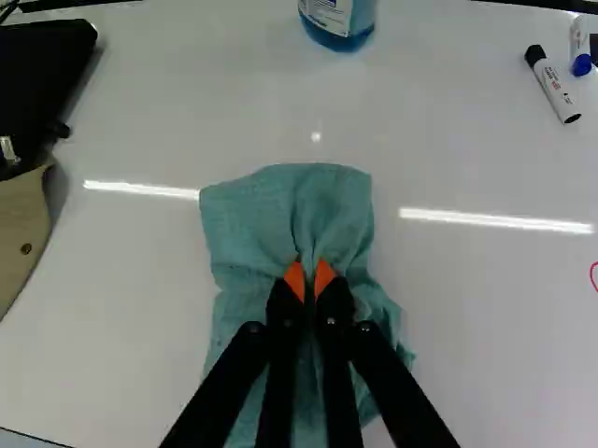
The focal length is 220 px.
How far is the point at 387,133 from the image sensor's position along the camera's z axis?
258 mm

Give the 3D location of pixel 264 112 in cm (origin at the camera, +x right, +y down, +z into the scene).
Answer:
(-5.2, -14.8, 27.3)

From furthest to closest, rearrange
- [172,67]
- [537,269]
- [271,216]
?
[172,67], [537,269], [271,216]

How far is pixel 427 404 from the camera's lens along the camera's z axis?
87 millimetres

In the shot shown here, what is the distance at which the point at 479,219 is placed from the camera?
0.223m

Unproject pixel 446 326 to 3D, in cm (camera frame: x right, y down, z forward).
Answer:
(12.3, 8.3, 19.6)

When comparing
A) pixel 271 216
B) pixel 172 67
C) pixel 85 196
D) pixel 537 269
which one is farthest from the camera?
pixel 172 67

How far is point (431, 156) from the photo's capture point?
0.247 meters

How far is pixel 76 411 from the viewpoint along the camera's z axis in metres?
0.185

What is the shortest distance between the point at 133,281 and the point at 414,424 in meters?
0.252

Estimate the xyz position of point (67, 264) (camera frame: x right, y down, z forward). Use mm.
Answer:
(-247, 33, 224)

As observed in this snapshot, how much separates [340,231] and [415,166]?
0.138m

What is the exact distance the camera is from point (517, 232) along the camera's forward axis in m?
0.217

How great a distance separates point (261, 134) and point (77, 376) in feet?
0.981

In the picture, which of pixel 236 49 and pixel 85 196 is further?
pixel 236 49

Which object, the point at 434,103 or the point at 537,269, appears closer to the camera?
the point at 537,269

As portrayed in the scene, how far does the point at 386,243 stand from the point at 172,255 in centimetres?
21.4

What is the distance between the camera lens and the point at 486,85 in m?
0.273

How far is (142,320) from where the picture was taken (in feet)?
0.677

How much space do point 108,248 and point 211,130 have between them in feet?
0.564

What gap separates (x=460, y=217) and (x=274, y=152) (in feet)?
0.689

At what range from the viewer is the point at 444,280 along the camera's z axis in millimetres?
207

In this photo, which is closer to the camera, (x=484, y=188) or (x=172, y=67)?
(x=484, y=188)
